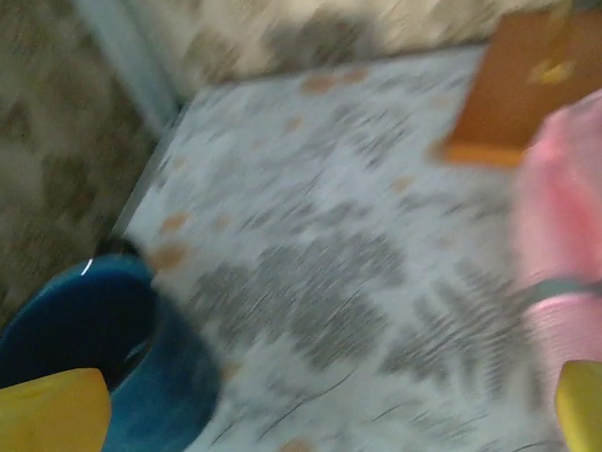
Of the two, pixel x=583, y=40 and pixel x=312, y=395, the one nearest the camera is pixel x=312, y=395.
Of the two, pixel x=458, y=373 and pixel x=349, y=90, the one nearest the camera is pixel x=458, y=373.
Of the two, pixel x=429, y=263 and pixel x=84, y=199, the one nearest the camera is pixel x=429, y=263.
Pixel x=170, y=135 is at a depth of 19.2 in.
